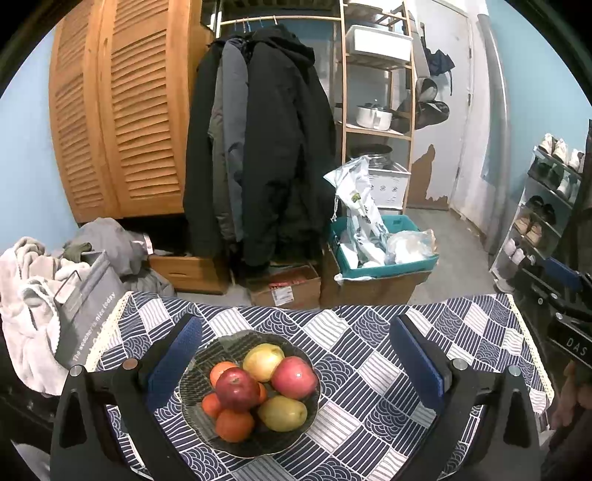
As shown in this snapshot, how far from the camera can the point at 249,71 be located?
1.559 ft

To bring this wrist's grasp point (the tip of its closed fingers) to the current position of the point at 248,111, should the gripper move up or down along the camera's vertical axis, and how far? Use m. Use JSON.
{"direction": "up", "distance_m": 0.395}

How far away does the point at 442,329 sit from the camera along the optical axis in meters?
0.435

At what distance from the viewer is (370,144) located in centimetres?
96.5

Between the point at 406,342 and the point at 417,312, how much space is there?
1.482 feet

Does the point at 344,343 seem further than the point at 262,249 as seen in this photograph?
No

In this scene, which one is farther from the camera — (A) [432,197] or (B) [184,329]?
(A) [432,197]

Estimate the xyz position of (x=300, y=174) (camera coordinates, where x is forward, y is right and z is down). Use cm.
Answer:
(65.8, 1.9, -22.4)

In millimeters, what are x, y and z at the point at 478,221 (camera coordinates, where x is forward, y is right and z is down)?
(1447, 1564, -238)

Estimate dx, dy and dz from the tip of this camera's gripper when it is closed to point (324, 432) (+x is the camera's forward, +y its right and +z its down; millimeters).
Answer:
(148, 49, 262)

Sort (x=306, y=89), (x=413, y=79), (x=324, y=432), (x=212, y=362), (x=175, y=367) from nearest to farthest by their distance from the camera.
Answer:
1. (x=175, y=367)
2. (x=324, y=432)
3. (x=212, y=362)
4. (x=306, y=89)
5. (x=413, y=79)

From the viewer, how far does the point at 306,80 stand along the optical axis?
2.128 ft

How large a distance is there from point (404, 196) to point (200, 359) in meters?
0.909

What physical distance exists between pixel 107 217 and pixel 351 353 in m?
1.024

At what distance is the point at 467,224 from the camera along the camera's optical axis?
5.071 feet

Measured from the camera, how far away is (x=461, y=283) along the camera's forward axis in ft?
3.442

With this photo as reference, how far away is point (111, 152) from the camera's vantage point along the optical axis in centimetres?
56.9

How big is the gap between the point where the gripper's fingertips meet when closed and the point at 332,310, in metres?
0.364

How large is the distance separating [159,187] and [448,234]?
184.1 centimetres

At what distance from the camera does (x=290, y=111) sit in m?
0.543

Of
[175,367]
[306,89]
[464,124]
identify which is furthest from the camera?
[464,124]

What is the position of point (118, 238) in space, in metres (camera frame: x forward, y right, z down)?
(0.641, -0.639, -0.039)

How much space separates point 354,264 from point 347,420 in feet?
1.588

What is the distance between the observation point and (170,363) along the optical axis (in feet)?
0.246

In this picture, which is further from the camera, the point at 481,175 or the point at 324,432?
the point at 481,175

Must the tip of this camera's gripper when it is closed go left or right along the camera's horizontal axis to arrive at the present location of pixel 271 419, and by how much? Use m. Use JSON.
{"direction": "left", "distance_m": 0.034}

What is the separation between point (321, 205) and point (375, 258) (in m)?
0.240
